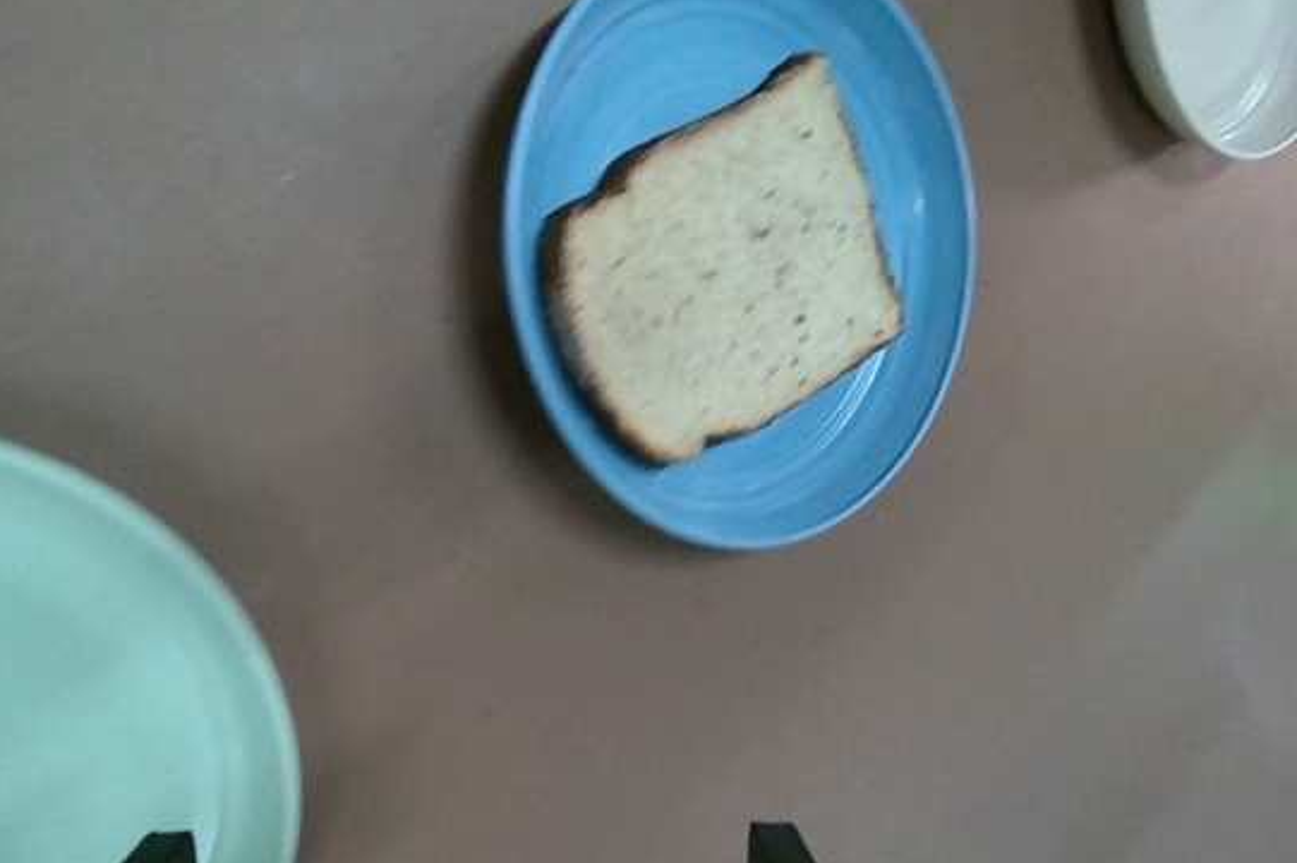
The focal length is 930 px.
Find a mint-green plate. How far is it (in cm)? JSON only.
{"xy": [15, 684], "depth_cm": 22.1}
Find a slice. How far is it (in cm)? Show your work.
Position in the image: (718, 281)
Edges: (657, 143), (805, 398)
Apparent size = sqrt((805 - 657)^2 + (398 - 143)^2) = 295 px
Real size: about 10.1 cm
Distance = focal length * real size / apparent size = 930 * 10.1 / 295 = 31.8 cm
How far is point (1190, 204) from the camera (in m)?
0.465
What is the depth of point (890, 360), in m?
0.348
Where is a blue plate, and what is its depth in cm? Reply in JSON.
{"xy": [682, 29], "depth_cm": 29.4}
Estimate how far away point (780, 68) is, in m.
0.311
